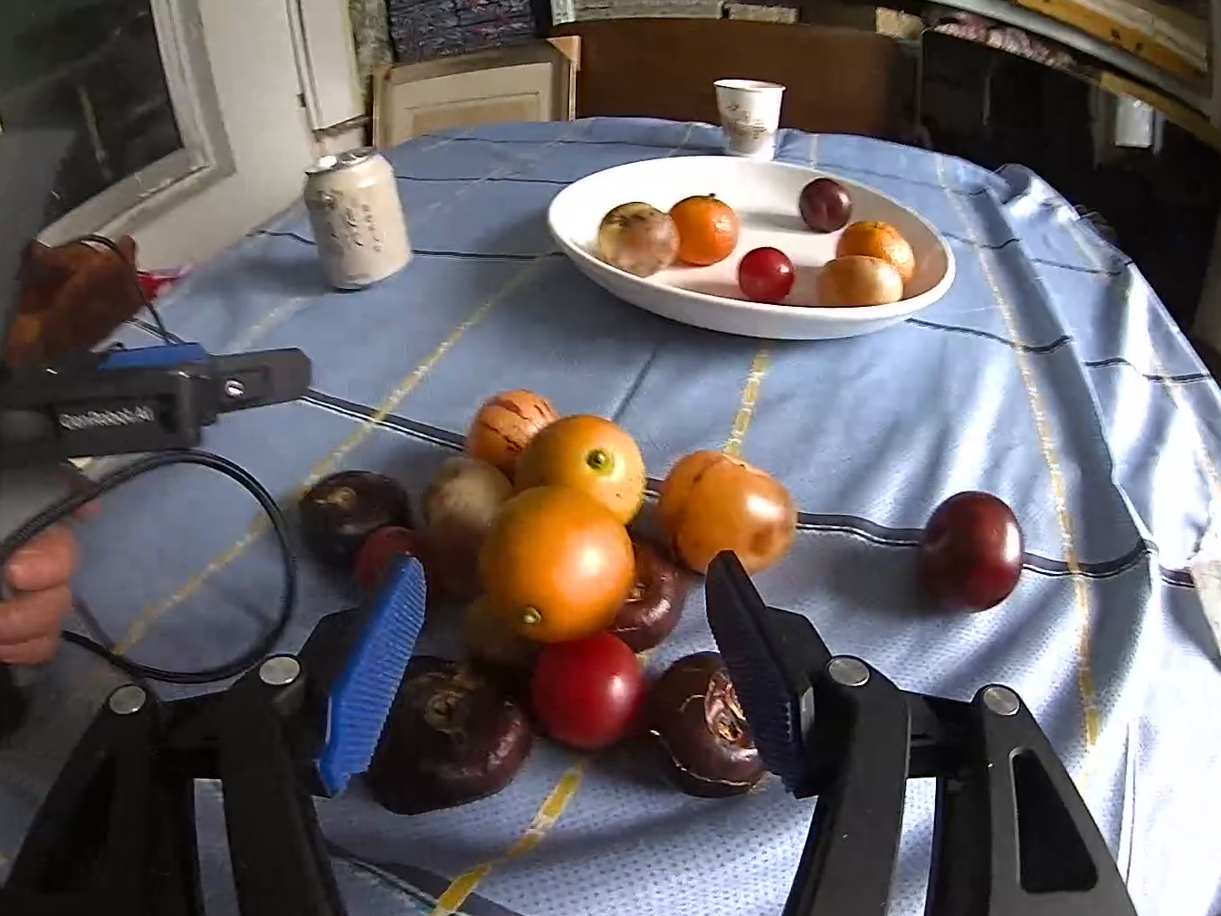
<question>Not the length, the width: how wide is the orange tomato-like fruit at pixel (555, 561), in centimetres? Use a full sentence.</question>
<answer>Side to side, the width of the orange tomato-like fruit at pixel (555, 561) is about 3.8 cm.</answer>
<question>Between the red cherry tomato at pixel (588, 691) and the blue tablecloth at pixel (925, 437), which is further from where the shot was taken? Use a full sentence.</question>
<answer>Of the blue tablecloth at pixel (925, 437) and the red cherry tomato at pixel (588, 691), the more remote from the camera is the blue tablecloth.</answer>
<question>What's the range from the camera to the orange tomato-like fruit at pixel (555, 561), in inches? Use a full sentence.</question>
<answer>The distance between the lens and the orange tomato-like fruit at pixel (555, 561) is 4.7 in.</answer>
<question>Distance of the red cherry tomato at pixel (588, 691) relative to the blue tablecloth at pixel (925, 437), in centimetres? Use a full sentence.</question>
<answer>The 3D distance between the blue tablecloth at pixel (925, 437) and the red cherry tomato at pixel (588, 691) comes to 18.8 cm.</answer>
